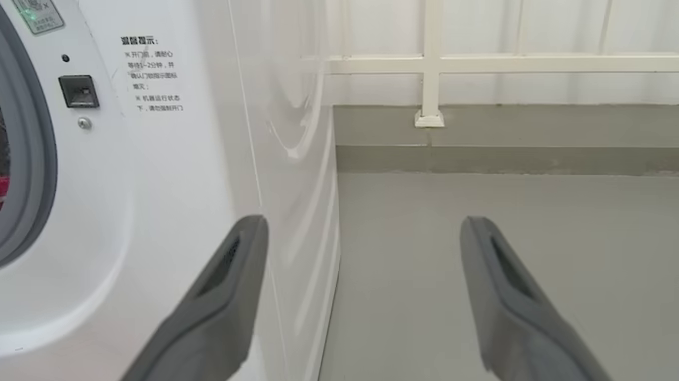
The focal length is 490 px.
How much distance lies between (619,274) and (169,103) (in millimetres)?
746

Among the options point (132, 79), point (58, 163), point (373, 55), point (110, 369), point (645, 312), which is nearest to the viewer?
point (132, 79)

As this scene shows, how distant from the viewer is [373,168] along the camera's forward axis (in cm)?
107.5

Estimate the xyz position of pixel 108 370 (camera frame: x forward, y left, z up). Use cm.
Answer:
(41.7, 19.3, -14.9)

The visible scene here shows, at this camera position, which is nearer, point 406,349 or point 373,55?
point 406,349

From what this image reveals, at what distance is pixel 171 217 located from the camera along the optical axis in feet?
1.074

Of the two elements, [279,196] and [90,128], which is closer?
[90,128]

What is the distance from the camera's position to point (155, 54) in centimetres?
27.0

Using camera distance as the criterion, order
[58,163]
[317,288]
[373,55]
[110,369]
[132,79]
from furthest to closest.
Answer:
[373,55] > [317,288] > [110,369] > [58,163] > [132,79]

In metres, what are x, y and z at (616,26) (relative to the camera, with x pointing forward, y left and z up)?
(1.032, -0.607, 0.361)

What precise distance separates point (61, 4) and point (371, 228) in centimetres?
68.1

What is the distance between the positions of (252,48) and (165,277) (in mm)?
175

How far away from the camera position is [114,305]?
1.237 ft

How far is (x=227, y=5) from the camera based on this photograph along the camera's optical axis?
0.289m

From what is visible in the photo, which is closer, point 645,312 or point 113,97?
point 113,97

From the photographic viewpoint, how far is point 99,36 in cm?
26.8

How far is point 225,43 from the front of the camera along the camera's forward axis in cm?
29.1

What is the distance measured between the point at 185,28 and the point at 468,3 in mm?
917

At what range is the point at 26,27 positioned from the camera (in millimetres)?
289

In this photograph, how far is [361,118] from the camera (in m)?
1.146

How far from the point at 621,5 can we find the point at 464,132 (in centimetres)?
43.4

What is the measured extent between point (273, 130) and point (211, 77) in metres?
0.120

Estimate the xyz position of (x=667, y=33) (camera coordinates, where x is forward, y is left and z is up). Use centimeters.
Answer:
(103.0, -72.2, 34.6)
